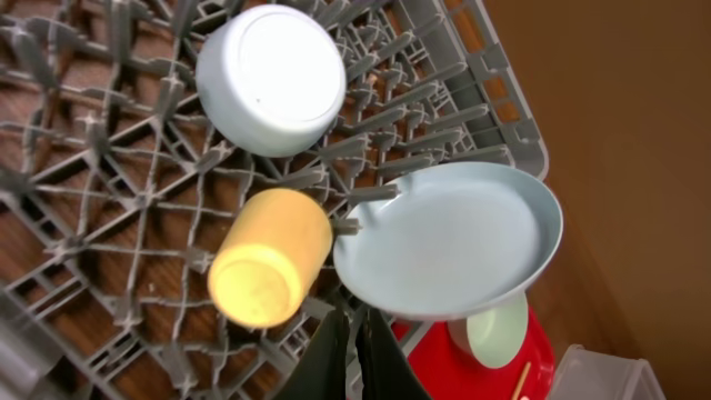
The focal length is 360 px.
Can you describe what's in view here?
A grey plastic dish rack sits on a brown surface, holding a white bowl-like item, a yellow cup and a pale blue plate. Past the plate there is something bright red with a pale green cup-like item on it, and a clear or whitish container sits near the corner. Dark gripper tips show at the bottom edge.
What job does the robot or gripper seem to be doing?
Handling dishes at a dish rack
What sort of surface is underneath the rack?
A brown, wood-like surface
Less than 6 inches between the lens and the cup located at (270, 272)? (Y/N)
N
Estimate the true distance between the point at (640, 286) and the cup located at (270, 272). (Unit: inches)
28.4
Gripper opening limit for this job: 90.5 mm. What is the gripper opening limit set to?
90.5 mm
